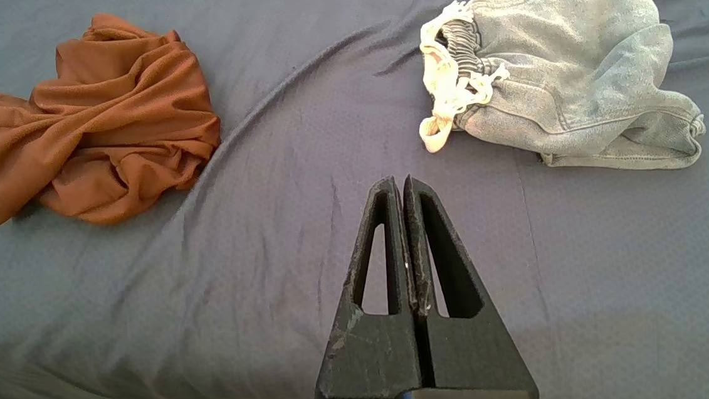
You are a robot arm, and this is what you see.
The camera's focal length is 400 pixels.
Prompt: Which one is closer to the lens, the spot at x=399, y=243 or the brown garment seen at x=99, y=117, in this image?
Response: the spot at x=399, y=243

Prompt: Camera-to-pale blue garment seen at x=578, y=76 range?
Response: 34.8 cm

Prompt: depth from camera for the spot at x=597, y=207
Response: 35.2 cm

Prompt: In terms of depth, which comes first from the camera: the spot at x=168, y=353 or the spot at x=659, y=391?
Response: the spot at x=659, y=391

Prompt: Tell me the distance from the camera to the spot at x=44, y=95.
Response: 43.8 cm

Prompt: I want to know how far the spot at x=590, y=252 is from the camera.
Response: 33.3 cm

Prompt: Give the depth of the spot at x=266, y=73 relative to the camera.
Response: 50.9 cm

